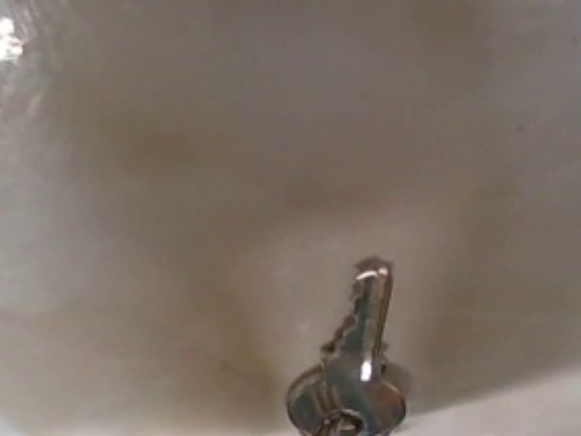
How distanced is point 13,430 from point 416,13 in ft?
0.218

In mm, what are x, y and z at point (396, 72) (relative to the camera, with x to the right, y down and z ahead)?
(8, -12, 63)

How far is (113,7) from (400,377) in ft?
0.177

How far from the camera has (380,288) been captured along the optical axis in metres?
0.081

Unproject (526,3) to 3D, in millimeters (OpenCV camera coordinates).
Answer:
(18, -16, 60)

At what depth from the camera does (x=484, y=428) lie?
0.330 feet

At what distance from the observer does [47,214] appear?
0.234 ft

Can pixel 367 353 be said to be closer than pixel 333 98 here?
No

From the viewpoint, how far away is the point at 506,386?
9.4cm

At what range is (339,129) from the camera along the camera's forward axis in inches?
2.63

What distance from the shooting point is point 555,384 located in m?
0.095

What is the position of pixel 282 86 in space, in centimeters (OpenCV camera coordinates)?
(-0.1, -1.0, 6.3)

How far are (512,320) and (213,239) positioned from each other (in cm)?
3.4

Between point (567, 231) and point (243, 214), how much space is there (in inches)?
1.24

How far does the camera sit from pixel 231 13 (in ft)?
0.193

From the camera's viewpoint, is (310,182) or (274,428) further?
(274,428)

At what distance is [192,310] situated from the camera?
8.1cm

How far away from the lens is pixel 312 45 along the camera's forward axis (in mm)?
61

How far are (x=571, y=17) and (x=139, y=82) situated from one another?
34 mm

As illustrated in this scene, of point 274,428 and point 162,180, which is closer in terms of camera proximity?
point 162,180
